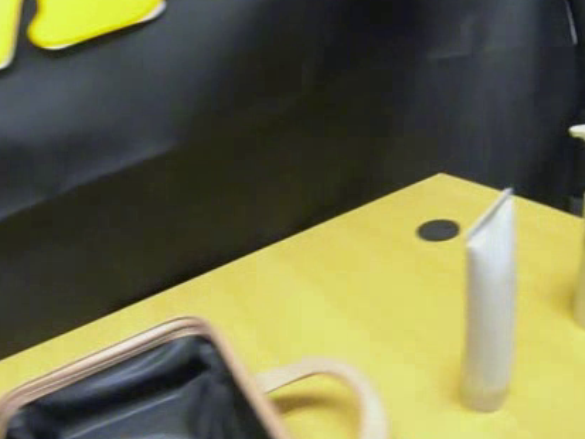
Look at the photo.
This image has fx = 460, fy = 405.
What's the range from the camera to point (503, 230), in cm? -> It's roughly 19.5 cm from the lens.
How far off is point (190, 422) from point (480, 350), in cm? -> Somewhere around 21.7 cm.
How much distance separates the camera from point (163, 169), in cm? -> 46.0 cm from the camera.
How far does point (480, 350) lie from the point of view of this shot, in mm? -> The depth is 218 mm.
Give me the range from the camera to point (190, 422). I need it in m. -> It's 0.297 m away.
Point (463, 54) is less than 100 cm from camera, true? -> yes
